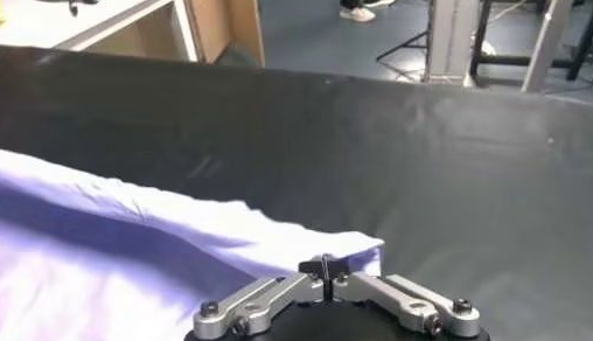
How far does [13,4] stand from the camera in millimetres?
1117

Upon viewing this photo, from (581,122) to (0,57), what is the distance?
1.000 m

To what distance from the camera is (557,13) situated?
1.224 meters

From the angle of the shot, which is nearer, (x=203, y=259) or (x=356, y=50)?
(x=203, y=259)

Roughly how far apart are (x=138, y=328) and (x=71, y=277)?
89 mm

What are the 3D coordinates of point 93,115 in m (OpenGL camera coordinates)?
(-0.293, 0.080, -0.560)

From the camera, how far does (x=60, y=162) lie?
476 millimetres

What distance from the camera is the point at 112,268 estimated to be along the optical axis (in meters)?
0.335

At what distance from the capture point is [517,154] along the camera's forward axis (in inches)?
16.13

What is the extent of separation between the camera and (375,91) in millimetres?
538

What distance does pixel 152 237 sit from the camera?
1.163 ft

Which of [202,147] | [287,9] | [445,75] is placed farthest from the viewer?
[287,9]

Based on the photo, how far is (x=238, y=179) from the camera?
421mm

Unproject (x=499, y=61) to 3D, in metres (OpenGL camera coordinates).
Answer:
(1.108, 0.597, -2.072)

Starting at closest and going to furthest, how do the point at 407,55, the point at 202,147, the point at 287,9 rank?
1. the point at 202,147
2. the point at 407,55
3. the point at 287,9

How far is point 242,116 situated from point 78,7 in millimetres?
802

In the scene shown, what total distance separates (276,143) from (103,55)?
480 mm

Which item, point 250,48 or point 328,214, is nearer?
point 328,214

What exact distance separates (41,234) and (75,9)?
0.840 meters

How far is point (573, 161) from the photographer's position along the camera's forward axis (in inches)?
15.48

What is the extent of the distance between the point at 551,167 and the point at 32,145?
628mm

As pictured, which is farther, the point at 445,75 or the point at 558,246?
the point at 445,75

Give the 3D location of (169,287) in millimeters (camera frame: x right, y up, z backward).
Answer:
(-103, -96, -314)
